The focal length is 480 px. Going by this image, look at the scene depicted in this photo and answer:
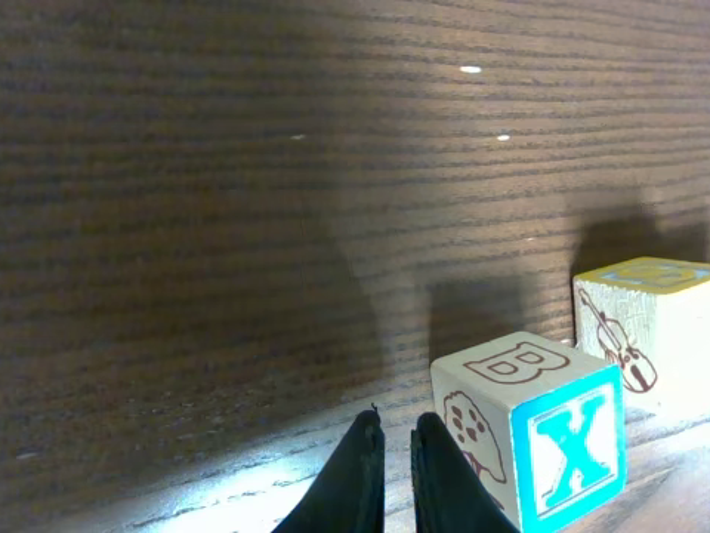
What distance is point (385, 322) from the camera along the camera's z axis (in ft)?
0.356

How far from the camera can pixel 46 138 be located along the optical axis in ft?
0.273

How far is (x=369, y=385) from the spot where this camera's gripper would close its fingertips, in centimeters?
1.6

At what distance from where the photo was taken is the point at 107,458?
92 mm

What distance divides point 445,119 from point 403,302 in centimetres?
4.3

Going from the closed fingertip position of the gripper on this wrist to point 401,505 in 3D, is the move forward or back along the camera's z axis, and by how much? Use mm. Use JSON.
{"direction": "forward", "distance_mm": 21}

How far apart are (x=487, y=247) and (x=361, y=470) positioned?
0.066 meters

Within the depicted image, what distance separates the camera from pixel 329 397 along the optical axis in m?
0.106

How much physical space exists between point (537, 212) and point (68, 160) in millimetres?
102

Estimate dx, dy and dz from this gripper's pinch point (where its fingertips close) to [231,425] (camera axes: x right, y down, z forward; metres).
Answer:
(-0.033, -0.002, 0.004)

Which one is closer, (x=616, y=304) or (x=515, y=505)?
(x=515, y=505)

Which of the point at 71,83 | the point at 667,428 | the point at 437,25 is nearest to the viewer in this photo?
the point at 71,83

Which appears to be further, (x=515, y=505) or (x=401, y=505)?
(x=401, y=505)

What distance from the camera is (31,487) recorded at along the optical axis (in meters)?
0.088

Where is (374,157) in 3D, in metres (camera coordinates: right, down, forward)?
(0.005, -0.023, 0.103)

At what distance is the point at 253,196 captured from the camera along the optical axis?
96 mm

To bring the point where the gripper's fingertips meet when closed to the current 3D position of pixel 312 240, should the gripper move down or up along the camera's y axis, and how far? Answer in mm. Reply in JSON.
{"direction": "up", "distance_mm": 39}

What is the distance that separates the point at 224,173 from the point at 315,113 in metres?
0.022

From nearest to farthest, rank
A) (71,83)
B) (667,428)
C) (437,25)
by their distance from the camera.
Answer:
1. (71,83)
2. (437,25)
3. (667,428)

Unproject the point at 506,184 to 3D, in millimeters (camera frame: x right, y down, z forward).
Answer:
(38, -20, 116)

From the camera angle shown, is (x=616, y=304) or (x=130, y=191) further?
(x=616, y=304)

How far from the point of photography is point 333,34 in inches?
3.84

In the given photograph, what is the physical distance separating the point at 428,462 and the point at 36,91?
8.6 cm

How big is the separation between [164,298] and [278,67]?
49mm

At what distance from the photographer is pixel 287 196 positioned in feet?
0.321

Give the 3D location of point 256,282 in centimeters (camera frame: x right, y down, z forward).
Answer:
(-1.9, 0.3, 9.8)

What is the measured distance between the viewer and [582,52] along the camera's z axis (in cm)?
12.0
